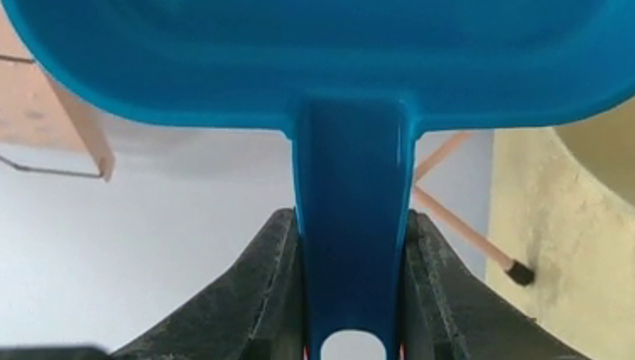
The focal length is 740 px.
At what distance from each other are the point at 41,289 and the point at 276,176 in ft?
0.950

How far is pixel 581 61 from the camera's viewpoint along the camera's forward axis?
0.417ft

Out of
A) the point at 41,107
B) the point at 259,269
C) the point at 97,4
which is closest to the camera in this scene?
the point at 259,269

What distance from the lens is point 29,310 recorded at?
33.34 inches

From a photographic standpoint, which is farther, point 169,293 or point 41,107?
point 169,293

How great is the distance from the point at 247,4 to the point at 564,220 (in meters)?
0.574

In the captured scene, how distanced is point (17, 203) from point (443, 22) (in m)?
0.785

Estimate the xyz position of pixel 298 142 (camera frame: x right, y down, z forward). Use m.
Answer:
(-0.003, -0.006, 0.125)

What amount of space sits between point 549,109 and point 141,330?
31.59 inches

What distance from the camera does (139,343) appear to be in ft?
0.277

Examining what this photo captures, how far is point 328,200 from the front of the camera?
0.418ft

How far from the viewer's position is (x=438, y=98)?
0.411ft

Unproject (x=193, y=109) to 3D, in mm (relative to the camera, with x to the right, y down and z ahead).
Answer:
(-21, -12, 124)

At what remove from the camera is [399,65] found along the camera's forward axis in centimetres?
13.4

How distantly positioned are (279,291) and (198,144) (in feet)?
2.475

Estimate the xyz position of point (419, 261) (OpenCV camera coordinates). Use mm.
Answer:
(17, 13, 118)

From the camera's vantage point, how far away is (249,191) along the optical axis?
85.8cm

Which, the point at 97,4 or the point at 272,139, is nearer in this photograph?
the point at 97,4

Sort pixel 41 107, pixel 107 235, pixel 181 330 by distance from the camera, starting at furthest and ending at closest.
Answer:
pixel 107 235 → pixel 41 107 → pixel 181 330

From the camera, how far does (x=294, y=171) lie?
0.127 metres

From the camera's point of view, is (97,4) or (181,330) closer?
(181,330)

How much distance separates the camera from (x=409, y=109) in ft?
0.404

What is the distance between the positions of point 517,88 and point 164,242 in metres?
0.763
